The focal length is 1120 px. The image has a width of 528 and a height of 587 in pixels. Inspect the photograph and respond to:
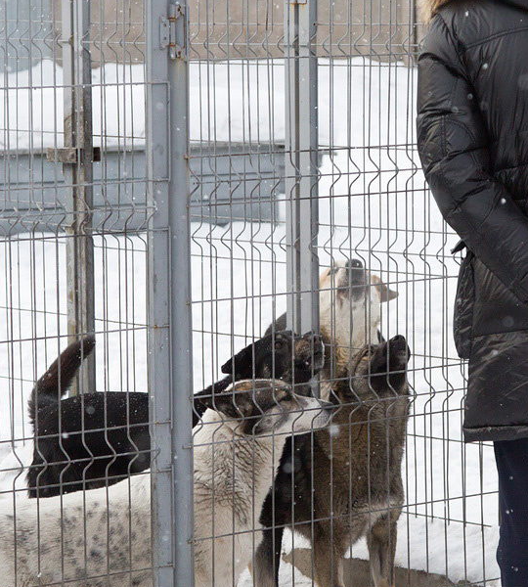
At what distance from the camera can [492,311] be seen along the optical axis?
2.96m

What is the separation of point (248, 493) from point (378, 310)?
4.20 feet

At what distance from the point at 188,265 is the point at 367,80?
1489 millimetres

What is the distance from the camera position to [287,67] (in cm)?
483

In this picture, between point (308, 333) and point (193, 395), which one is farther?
point (308, 333)

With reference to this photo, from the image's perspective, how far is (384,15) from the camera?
4.49 m

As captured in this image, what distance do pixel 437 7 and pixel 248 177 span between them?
92 cm

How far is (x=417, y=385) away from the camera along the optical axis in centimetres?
732

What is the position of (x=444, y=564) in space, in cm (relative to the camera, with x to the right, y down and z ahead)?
(76, 114, 462)

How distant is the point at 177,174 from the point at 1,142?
504cm

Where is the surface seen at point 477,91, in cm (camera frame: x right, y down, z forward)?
(56, -53, 291)

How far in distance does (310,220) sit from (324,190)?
14.0 ft

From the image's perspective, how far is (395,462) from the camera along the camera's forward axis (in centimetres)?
435

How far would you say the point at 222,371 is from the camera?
14.4 ft

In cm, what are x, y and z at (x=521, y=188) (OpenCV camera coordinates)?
(67, -28, 290)

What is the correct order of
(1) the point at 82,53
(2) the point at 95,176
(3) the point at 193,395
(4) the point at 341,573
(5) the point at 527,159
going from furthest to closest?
(2) the point at 95,176 > (1) the point at 82,53 > (4) the point at 341,573 > (3) the point at 193,395 > (5) the point at 527,159

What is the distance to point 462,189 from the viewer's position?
285 cm

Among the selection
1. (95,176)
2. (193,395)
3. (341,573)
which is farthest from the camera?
(95,176)

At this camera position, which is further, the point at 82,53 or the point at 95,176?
the point at 95,176

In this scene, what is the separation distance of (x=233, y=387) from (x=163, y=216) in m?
0.84

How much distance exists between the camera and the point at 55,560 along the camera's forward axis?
353 cm

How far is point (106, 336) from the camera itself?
3.48 meters
